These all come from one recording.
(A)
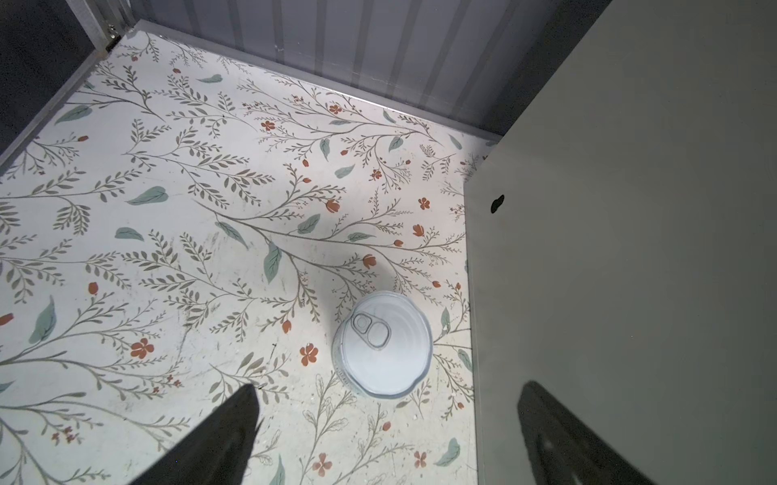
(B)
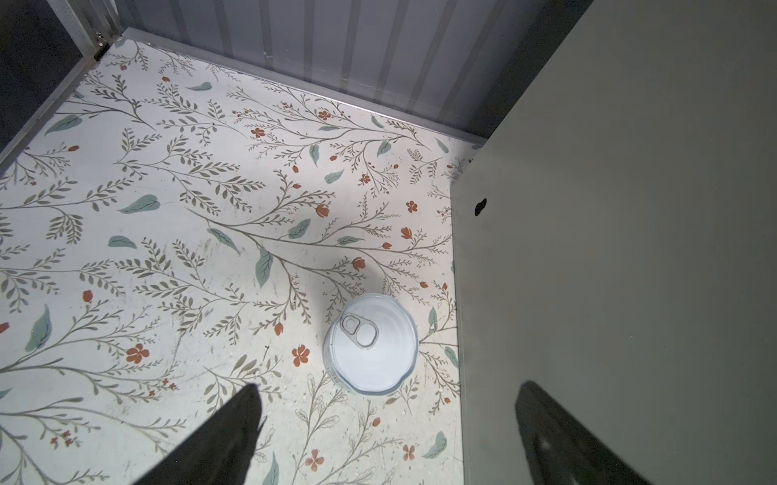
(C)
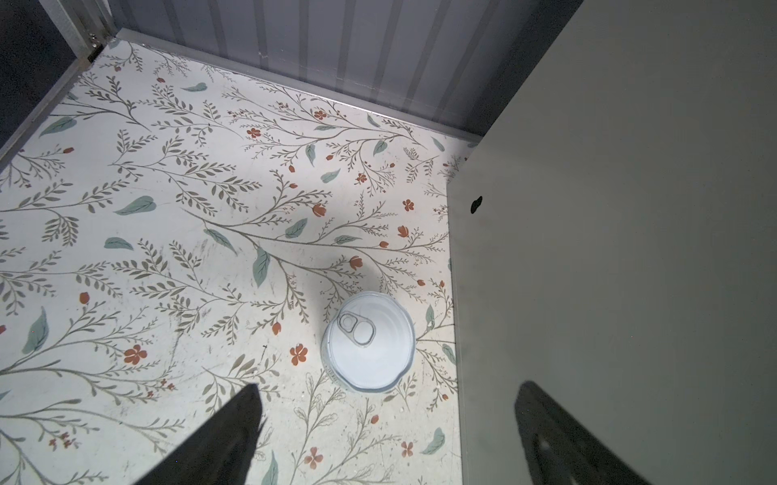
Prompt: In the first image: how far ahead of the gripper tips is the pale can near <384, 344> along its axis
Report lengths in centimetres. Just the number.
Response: 9.3

